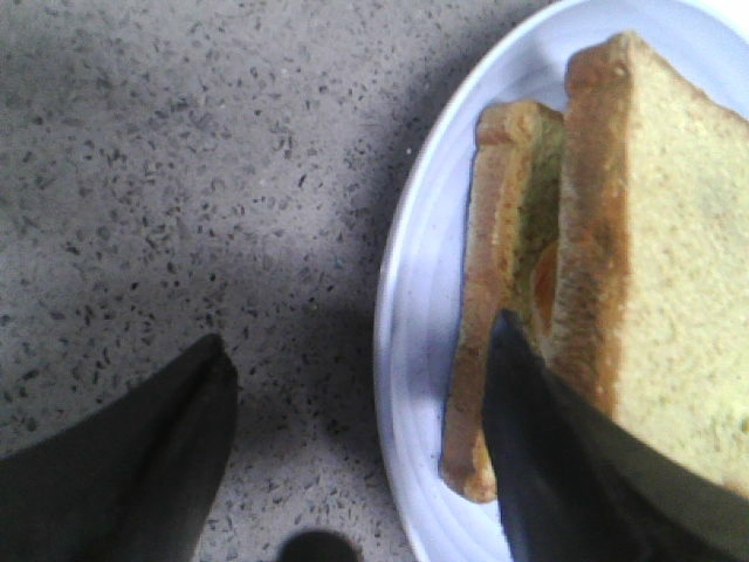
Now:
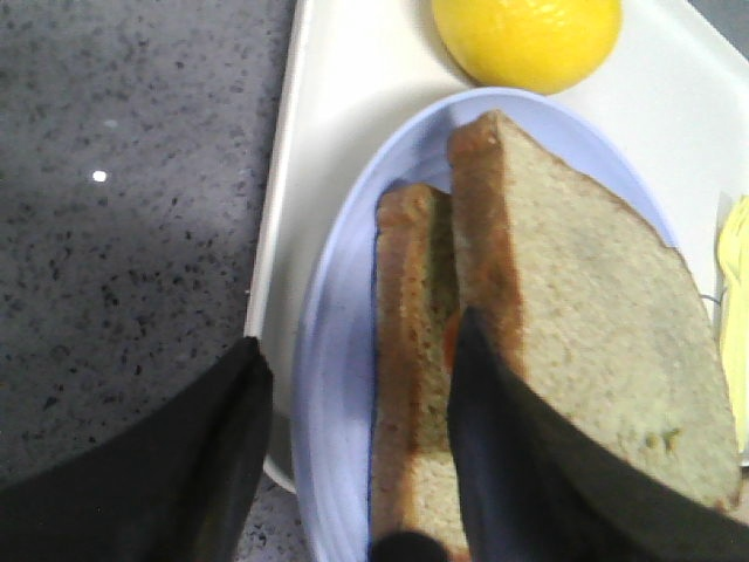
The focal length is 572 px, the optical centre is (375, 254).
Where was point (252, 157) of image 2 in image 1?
out of view
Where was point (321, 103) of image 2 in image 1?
out of view
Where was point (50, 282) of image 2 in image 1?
out of view
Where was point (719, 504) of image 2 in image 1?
out of view
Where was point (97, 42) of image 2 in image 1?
out of view
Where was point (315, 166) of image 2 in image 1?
out of view
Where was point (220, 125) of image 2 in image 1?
out of view
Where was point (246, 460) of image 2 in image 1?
on the gripper
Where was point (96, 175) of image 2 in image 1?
out of view
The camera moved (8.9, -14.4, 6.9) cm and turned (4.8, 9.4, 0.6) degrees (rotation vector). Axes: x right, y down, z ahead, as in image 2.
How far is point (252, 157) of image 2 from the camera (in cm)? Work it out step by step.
Same point in image 1: out of view, so can't triangulate
Estimated depth ≈ 18.6 cm
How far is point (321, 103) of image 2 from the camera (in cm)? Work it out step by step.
Same point in image 1: out of view, so can't triangulate
Estimated depth ≈ 20.2 cm
